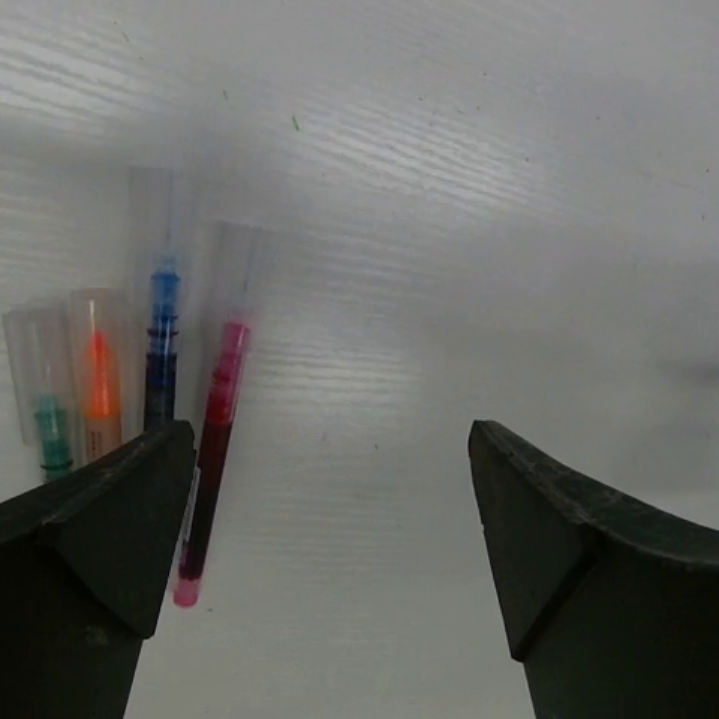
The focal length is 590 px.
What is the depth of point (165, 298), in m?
0.181
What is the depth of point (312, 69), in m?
0.176
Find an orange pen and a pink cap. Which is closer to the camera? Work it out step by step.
Orange pen: pixel (98, 310), depth ~ 17.7 cm
Pink cap: pixel (187, 587), depth ~ 21.4 cm
Depths: 17.7 < 21.4
Closer: orange pen
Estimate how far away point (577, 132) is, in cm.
21.3
